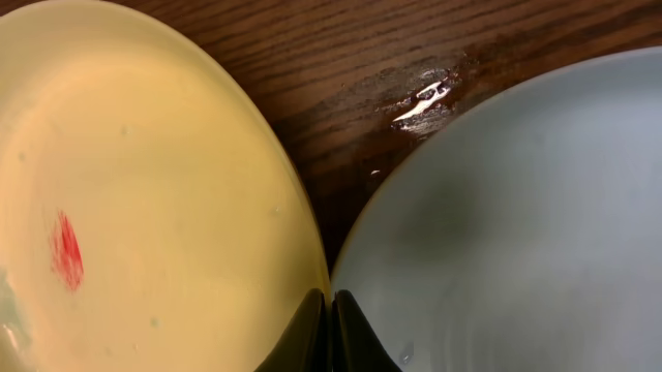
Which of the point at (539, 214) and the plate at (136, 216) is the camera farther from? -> My answer is the plate at (136, 216).
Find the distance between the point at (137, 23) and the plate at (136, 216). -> Just about 7.5 centimetres.
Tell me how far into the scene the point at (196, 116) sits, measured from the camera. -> That's 12.5 centimetres.
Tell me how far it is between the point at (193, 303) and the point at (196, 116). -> That's roughly 7.4 centimetres.
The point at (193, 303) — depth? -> Close to 13.4 centimetres.
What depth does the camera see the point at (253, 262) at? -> It's roughly 12.6 centimetres from the lens.
